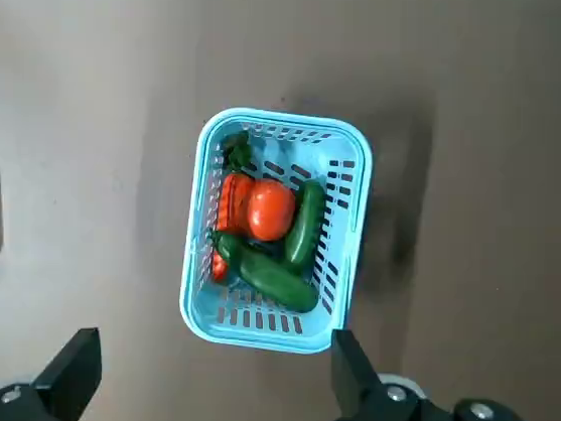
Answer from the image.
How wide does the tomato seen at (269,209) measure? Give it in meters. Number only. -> 0.066
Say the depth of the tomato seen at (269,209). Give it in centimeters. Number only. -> 52.7
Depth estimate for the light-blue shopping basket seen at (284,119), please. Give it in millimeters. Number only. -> 436
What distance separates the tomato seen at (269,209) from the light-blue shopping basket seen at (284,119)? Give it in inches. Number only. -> 5.5
